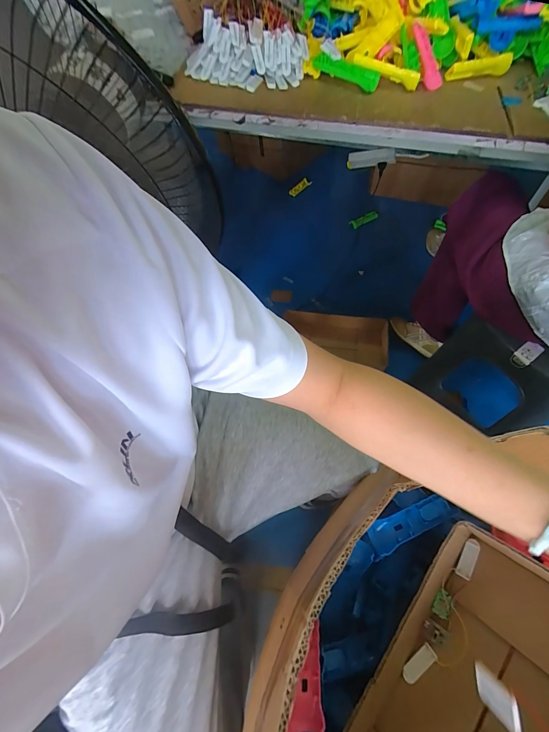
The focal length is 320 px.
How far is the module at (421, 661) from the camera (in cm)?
46.7
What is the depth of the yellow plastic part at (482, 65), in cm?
70.6
